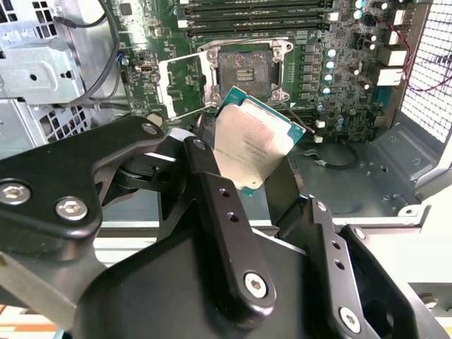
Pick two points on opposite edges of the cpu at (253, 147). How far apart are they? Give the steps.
True size ≈ 4.0 cm
Endpoints: (215, 124), (278, 163)
Size in pixels = √((278 - 215)² + (163 - 124)²) = 74 px
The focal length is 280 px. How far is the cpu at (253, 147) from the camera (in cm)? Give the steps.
Depth = focal length × true size / size in pixels = 280 × 4.0 / 74 = 15.1 cm
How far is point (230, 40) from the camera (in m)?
0.296
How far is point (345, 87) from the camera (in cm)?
31.9
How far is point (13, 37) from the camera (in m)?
0.244
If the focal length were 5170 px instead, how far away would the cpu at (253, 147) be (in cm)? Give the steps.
Depth = focal length × true size / size in pixels = 5170 × 4.0 / 74 = 279.5 cm
